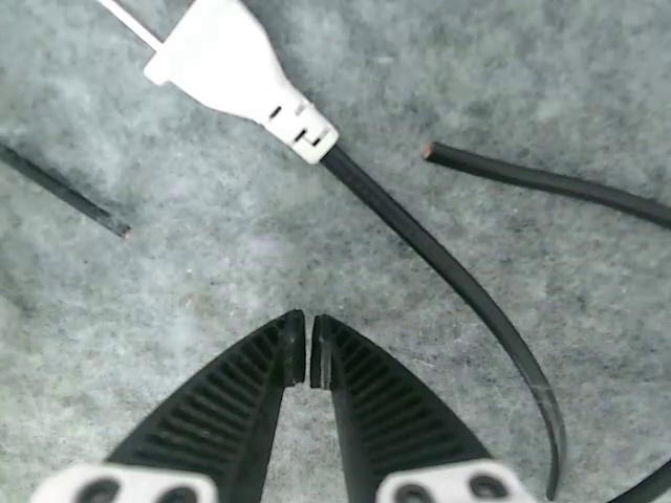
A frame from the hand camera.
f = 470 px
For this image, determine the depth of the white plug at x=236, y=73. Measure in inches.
About 4 inches from the camera.
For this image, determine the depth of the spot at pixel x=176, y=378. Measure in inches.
Roughly 5 inches from the viewpoint.
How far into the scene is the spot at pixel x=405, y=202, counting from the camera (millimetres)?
About 113 millimetres.
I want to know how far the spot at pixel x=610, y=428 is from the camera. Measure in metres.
0.14 metres from the camera.
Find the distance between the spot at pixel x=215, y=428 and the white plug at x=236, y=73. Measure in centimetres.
My estimate is 7 centimetres.
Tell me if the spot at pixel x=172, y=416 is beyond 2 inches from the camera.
yes
